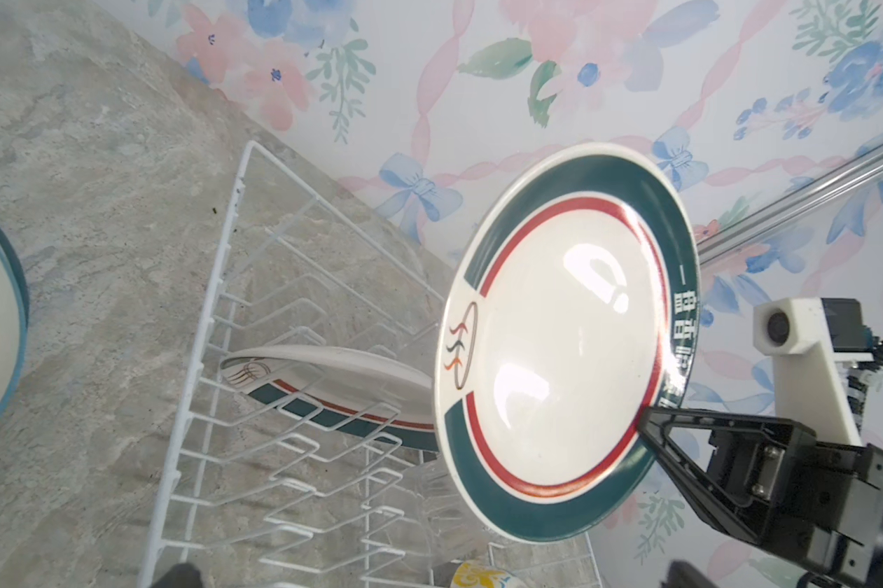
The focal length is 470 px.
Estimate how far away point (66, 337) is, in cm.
29.2
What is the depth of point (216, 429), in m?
0.346
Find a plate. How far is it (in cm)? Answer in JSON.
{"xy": [567, 331], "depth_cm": 24.0}
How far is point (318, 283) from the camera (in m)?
0.516
